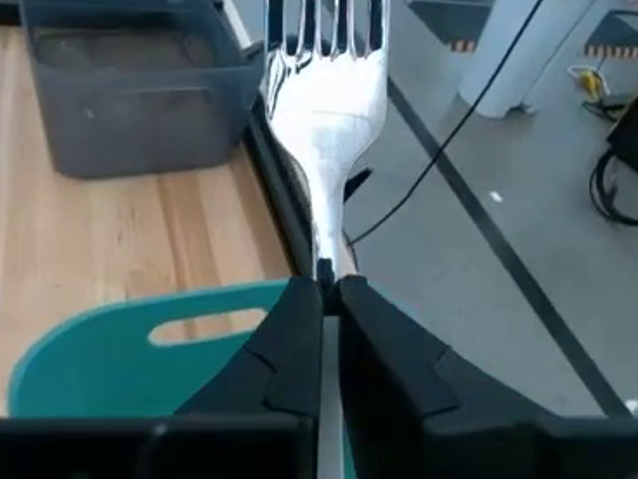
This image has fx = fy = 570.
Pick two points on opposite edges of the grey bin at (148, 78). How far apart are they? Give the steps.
True size ≈ 15.5 cm
Edges: (32, 61), (231, 33)
Size in pixels = √((231 − 32)² + (61 − 33)²) = 201 px
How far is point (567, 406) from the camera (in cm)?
125.4
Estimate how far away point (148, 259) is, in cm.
31.4
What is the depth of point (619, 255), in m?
1.67
